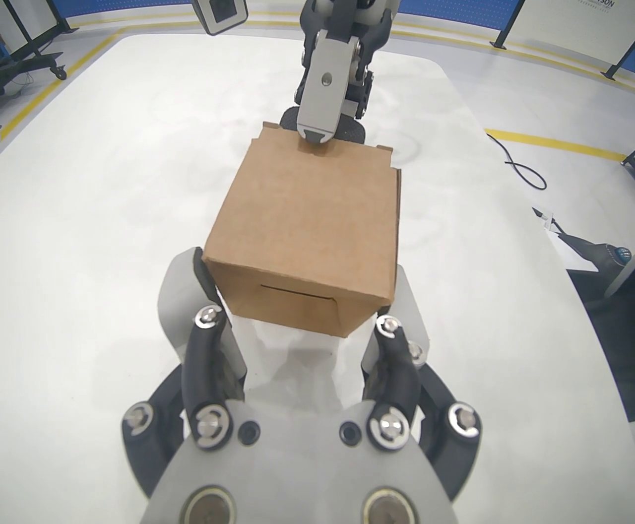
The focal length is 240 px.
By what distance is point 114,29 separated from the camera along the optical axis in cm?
208.8

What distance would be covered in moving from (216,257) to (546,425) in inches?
8.88

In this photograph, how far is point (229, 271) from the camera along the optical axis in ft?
0.320

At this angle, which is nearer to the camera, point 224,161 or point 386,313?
point 386,313

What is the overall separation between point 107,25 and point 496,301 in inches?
152.48

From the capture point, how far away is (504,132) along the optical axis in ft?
4.559

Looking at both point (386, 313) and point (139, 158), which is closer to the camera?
point (386, 313)

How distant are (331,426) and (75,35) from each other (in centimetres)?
386.2

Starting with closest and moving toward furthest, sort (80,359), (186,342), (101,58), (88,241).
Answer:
(186,342)
(80,359)
(88,241)
(101,58)

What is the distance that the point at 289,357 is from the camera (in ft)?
0.498

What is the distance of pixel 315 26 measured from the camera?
11.8 cm

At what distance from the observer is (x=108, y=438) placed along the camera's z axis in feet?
0.395

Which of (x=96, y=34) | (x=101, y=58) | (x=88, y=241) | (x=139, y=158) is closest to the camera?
(x=88, y=241)

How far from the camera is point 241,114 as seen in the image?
286mm

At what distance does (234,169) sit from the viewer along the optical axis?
0.237 metres

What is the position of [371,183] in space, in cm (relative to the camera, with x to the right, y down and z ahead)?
(3.4, -4.1, 11.7)

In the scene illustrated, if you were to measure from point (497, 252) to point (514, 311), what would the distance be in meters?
0.057

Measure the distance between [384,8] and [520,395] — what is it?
24.6 cm

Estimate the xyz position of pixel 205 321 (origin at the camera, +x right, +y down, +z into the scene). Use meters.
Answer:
(-0.034, 0.019, 0.083)

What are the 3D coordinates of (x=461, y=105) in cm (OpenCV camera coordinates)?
(24.2, -24.7, 34.6)

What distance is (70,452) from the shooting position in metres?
0.114

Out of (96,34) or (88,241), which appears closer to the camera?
(88,241)

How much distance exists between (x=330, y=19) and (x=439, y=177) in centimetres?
20.2
